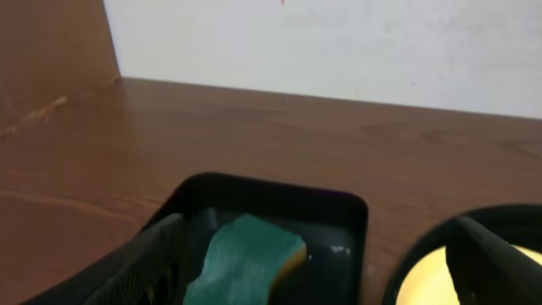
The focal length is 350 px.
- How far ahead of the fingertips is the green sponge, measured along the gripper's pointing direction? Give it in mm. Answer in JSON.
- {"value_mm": 137}
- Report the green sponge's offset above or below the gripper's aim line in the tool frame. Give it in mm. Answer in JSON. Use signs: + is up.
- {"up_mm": -162}
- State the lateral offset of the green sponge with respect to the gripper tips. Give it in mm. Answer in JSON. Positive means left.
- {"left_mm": 52}
